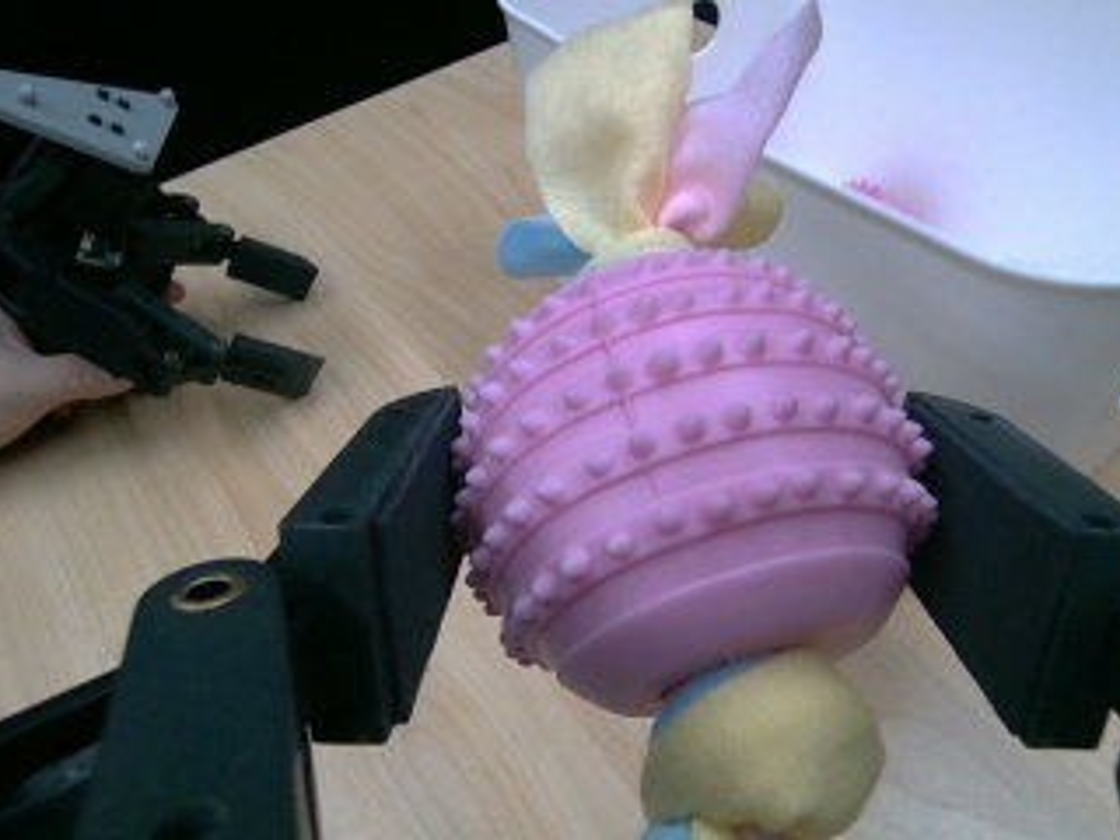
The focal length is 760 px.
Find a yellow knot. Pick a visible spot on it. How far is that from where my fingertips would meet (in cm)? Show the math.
Where the fingertips would meet: pixel (677, 478), depth ~ 11.2 cm
Yellow knot: pixel (761, 764), depth ~ 7.3 cm
Ahead = object depth - fingertip depth = 7.3 - 11.2 = -3.9 cm
Right of the fingertips ~ 0.5 cm
Down from the fingertips ~ 2.5 cm
Total distance = sqrt(ahead**2 + right**2 + down**2) = sqrt((-3.9)**2 + 0.5**2 + 2.5**2) = 4.7 cm
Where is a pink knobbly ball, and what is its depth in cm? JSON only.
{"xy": [691, 474], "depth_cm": 7.7}
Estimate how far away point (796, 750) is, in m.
0.073
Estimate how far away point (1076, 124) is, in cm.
30.2
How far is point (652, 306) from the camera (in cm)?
8.4
